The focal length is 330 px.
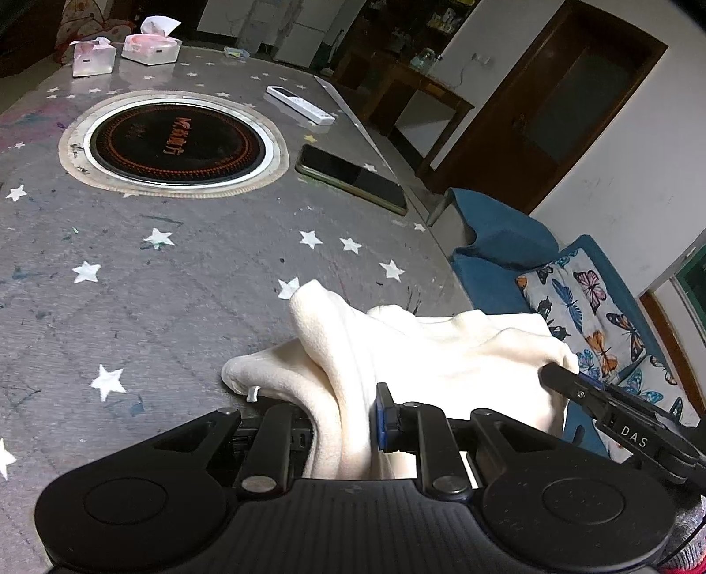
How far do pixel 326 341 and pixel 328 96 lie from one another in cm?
77.5

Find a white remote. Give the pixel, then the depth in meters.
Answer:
(300, 104), 0.517 meters

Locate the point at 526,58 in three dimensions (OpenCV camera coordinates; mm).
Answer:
(1169, -1727, 1507)

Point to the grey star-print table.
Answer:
(177, 265)

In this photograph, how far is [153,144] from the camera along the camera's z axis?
0.30 metres

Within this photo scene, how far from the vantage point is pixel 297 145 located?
43.0cm

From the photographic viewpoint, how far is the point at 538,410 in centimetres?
20.9

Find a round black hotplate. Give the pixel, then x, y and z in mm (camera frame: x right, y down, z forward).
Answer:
(177, 141), at (-217, -205, 318)

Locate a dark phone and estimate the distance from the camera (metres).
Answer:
(353, 179), 0.416 metres

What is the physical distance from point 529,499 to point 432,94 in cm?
238.5

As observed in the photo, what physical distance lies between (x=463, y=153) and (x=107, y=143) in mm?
2336

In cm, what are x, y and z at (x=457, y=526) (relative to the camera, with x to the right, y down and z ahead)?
(1.8, 3.9, 4.8)

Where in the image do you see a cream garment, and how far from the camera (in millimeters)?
(424, 349), 218 millimeters

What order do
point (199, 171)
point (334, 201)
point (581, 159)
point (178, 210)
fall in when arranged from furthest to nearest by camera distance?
point (581, 159) > point (334, 201) > point (199, 171) > point (178, 210)

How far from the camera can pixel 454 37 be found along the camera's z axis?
2014 millimetres

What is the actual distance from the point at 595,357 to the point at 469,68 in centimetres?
227.3

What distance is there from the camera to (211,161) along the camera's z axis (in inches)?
12.74

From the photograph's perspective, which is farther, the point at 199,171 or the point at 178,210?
the point at 199,171

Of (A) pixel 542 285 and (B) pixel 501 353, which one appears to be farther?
(A) pixel 542 285

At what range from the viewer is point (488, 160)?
2058 mm

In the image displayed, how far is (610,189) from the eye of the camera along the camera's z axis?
48.81 inches

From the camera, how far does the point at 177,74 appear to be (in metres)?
0.44
